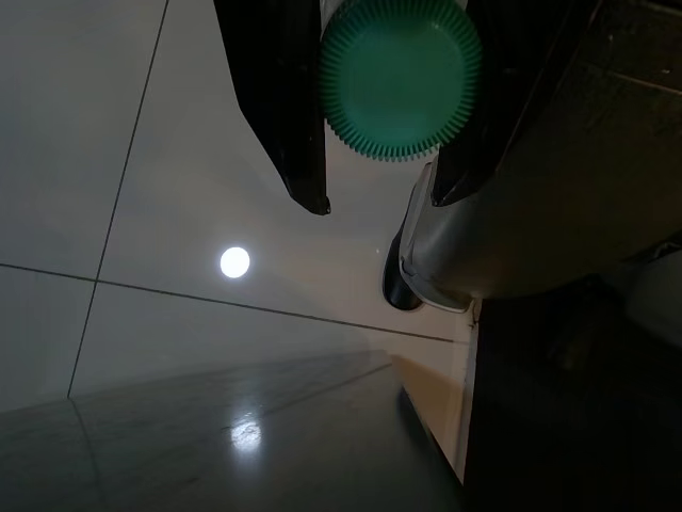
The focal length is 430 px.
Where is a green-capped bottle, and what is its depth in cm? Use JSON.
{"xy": [401, 75], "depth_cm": 7.3}
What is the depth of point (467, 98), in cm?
7.6
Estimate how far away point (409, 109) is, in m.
0.08
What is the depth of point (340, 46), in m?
0.07
